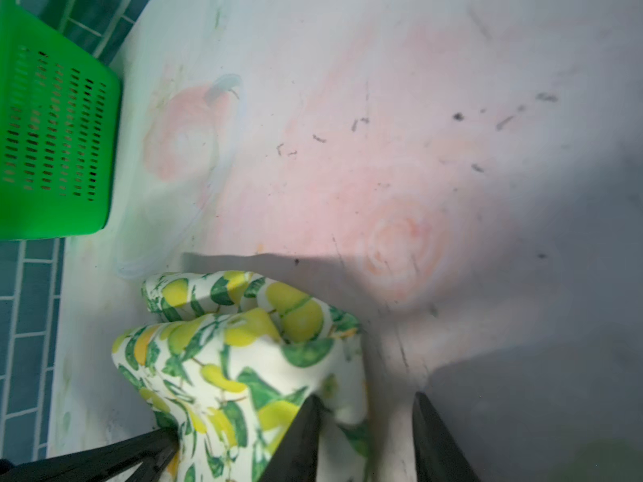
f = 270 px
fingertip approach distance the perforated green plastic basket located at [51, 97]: 10.4 inches
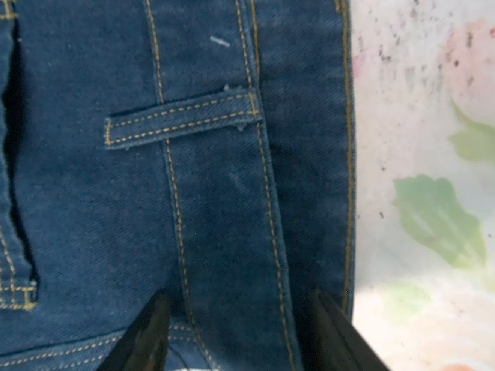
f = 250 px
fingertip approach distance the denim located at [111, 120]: 1.2 inches
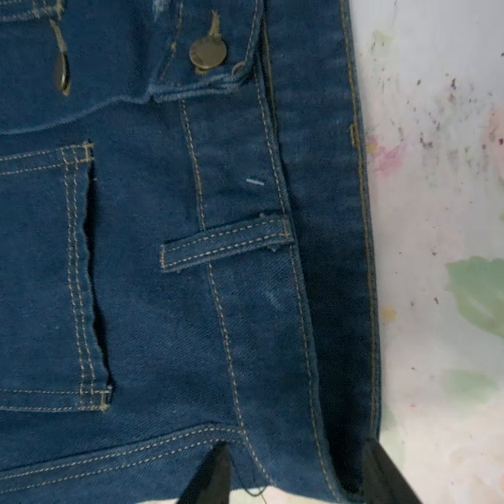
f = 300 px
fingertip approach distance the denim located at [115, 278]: 2.8 inches
